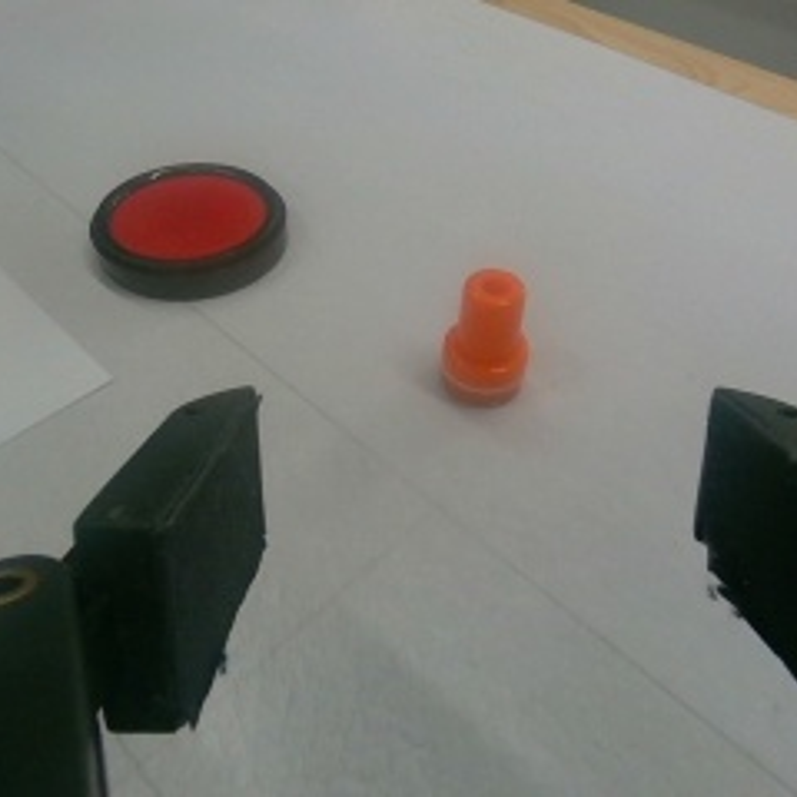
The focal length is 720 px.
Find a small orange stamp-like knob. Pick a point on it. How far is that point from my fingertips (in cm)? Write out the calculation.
Where the fingertips would meet: pixel (474, 439), depth ≈ 11.2 cm
Small orange stamp-like knob: pixel (483, 347), depth ≈ 20.7 cm
Forward = object depth - fingertip depth = 20.7 - 11.2 = 9.5 cm
Right of the fingertips ≈ 1.0 cm
Down from the fingertips ≈ -2.1 cm
Distance = √(forward² + right² + down²) = √(9.5² + 1.0² + (-2.1)²) = 9.8 cm
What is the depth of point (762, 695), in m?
0.165
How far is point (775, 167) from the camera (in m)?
0.328
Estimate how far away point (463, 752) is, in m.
0.154
